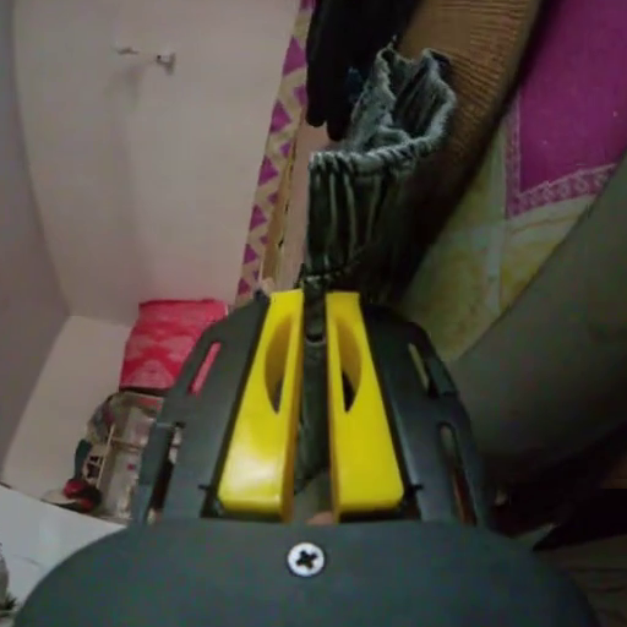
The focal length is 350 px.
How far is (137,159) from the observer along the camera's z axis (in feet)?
7.237

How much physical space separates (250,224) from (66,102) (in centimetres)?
168.9

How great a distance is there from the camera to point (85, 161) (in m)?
2.161

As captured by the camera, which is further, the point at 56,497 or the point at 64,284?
the point at 64,284

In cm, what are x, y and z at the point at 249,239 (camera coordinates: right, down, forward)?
(-52.4, -59.6, 276.3)

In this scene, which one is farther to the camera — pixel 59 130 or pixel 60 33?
pixel 59 130

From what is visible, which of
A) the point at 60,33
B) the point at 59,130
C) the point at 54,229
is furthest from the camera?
the point at 54,229

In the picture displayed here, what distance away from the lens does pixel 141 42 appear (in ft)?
5.224

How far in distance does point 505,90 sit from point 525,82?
0.017 metres

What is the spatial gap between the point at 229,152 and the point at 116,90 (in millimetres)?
908

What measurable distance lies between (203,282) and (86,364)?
1.540 meters

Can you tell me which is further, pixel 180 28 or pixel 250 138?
pixel 250 138

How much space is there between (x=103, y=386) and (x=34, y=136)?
2.322 meters

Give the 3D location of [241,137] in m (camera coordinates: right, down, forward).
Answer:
(-0.484, -1.166, 2.124)

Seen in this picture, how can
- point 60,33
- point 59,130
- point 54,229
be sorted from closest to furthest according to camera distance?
1. point 60,33
2. point 59,130
3. point 54,229

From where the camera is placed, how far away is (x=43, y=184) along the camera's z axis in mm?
2265

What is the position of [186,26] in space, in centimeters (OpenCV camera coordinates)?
(-76.6, -168.6, 155.7)

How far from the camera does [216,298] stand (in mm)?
3304

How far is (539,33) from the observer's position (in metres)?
0.143

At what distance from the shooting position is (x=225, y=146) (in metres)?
2.167

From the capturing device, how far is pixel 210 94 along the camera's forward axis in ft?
6.220

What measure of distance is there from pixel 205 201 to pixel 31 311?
2096mm

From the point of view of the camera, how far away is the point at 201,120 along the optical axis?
6.650 feet
